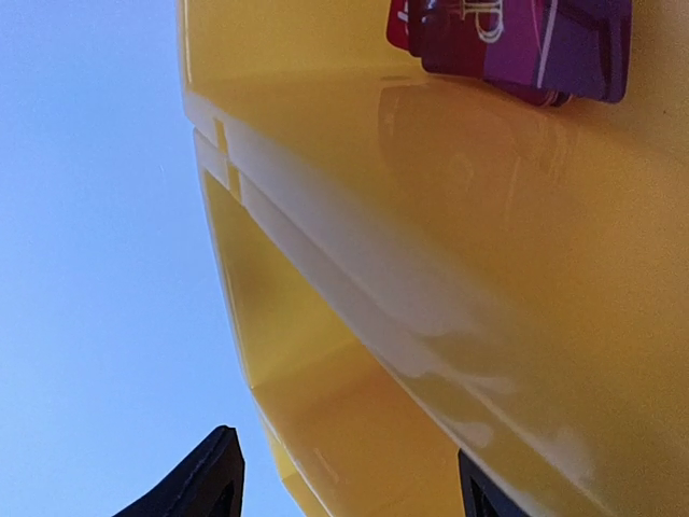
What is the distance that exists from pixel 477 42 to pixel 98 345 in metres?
0.359

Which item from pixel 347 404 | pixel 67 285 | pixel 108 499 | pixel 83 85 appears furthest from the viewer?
pixel 108 499

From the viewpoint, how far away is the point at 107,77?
223 millimetres

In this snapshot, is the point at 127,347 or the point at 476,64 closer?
the point at 476,64

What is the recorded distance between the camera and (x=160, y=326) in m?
0.314

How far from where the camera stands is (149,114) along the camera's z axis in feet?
0.832

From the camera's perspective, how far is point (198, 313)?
1.097 feet

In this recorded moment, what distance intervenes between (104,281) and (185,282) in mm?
77

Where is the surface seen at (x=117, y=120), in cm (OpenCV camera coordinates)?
(-18.2, -10.9, 24.0)

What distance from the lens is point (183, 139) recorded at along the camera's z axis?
278mm

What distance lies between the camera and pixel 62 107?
21.0 centimetres

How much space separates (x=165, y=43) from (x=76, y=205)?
15.0 cm

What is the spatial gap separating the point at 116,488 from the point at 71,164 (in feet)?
1.232

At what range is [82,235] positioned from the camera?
250 millimetres

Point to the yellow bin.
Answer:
(431,215)

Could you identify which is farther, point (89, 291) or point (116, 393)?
point (116, 393)

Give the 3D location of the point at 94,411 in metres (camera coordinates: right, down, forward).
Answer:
(-0.259, 0.159, 0.292)

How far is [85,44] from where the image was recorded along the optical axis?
0.664ft
